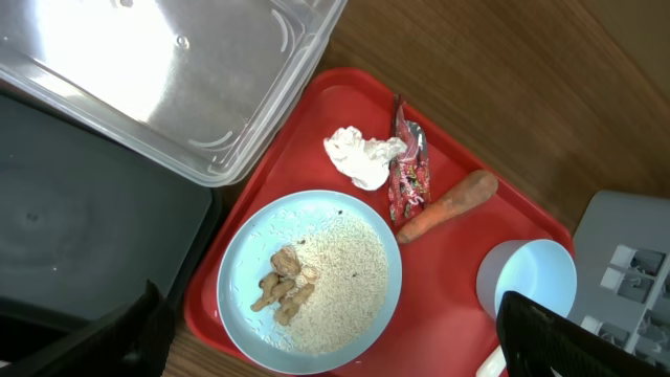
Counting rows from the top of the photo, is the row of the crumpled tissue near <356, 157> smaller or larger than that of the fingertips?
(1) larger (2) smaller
2
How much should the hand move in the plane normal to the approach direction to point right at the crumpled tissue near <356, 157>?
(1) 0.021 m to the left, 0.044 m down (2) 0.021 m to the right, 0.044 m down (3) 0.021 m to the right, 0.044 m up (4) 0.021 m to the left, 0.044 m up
2
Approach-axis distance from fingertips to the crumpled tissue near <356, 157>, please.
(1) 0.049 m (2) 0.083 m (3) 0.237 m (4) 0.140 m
3
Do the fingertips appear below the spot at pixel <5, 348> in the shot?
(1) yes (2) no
2
